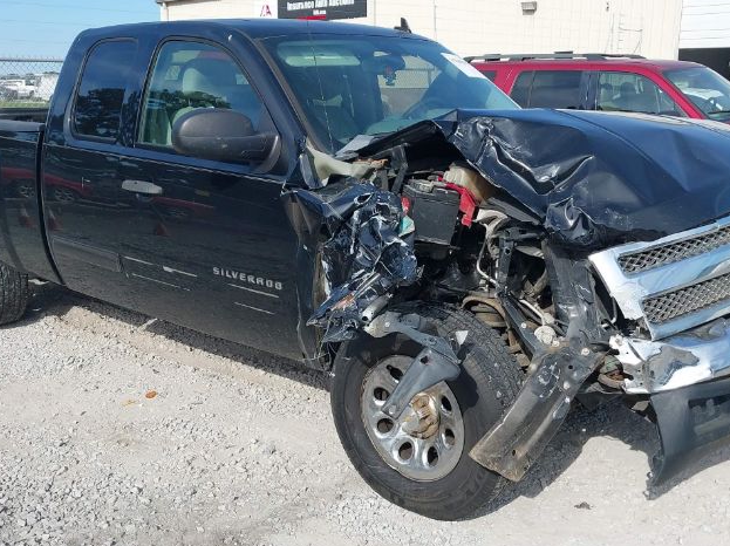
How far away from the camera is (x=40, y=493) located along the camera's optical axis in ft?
11.5

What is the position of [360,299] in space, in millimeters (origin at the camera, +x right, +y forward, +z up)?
(-17, 3012, -103)

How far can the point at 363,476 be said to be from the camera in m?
3.36

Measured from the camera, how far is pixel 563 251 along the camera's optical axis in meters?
2.74

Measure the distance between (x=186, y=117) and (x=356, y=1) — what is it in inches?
832

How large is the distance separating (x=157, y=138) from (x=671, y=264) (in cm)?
271

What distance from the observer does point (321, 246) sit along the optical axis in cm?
324

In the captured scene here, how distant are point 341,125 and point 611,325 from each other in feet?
5.26

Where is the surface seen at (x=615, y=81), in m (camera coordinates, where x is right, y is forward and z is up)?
(2.63, 8.07, 2.01)

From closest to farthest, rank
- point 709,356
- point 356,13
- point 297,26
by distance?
point 709,356, point 297,26, point 356,13

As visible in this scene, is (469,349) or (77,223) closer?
(469,349)

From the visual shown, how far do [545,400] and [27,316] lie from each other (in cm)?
460

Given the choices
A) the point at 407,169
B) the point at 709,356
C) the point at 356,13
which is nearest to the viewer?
the point at 709,356

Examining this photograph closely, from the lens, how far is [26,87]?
17.1 m

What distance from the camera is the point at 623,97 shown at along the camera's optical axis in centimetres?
802

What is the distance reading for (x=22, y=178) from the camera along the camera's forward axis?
4.86 m

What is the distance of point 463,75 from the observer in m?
4.46

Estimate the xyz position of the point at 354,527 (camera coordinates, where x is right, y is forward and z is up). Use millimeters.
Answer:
(-43, 3180, -1052)

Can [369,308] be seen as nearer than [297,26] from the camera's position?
Yes

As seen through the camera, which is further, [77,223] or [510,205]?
[77,223]

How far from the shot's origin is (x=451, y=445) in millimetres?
3086

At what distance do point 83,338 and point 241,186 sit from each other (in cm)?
253

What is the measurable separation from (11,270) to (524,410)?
164 inches
